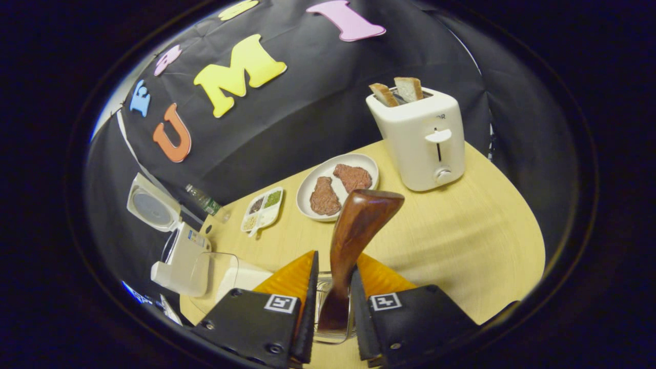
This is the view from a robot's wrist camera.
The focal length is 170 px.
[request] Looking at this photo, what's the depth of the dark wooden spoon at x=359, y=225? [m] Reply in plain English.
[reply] From the lens, the dark wooden spoon at x=359, y=225 is about 0.079 meters away.
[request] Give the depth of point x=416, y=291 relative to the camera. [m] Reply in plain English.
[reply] Point x=416, y=291 appears at a camera distance of 0.061 meters.
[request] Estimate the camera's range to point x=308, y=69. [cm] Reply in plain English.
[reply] The camera is separated from point x=308, y=69 by 37.7 centimeters.
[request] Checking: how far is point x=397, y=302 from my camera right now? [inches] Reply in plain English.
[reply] The camera is separated from point x=397, y=302 by 2.2 inches.
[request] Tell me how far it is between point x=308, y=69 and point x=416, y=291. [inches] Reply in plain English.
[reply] The straight-line distance between point x=308, y=69 and point x=416, y=291 is 22.7 inches.
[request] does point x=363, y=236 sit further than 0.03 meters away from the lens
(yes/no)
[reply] Yes.
